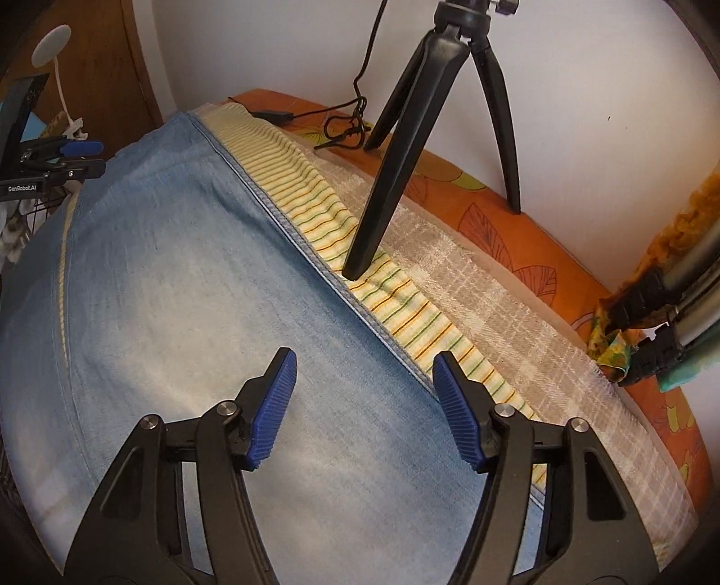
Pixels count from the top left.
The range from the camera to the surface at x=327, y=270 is 17.2 cm.
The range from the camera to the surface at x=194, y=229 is 18.9 cm.
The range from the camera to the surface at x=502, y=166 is 19.7 cm.
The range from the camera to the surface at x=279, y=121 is 29.0 cm.
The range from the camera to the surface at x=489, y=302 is 17.1 cm.
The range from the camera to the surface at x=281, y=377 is 9.6 cm.
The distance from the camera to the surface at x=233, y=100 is 37.4 cm.
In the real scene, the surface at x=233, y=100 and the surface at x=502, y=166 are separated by 44.8 cm, point to point.
